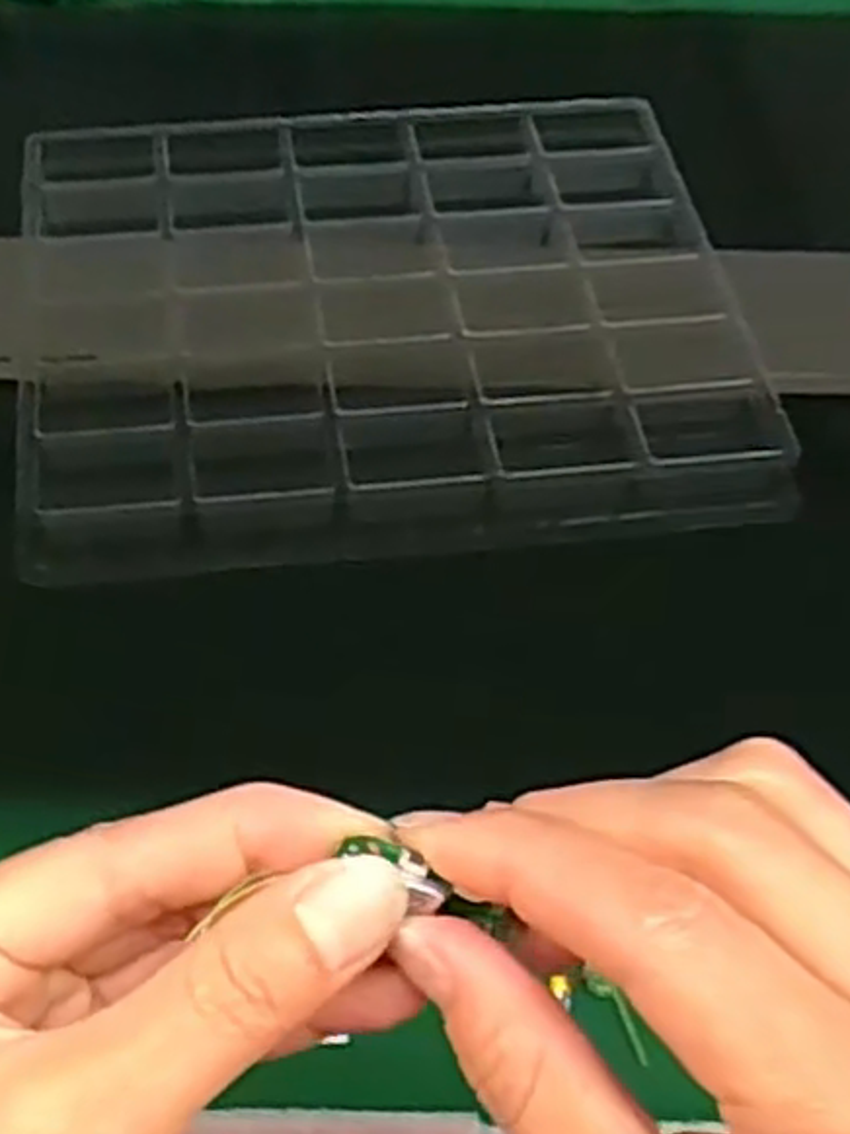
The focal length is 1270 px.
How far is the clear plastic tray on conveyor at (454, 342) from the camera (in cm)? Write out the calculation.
Edges: (15, 487), (796, 434)
Actual span: about 33.2 cm
Span in the image = sqrt((796 - 15)^2 + (487 - 434)^2) = 783 px
Distance = focal length * actual span / span in the image = 1270 * 33.2 / 783 = 53.8 cm
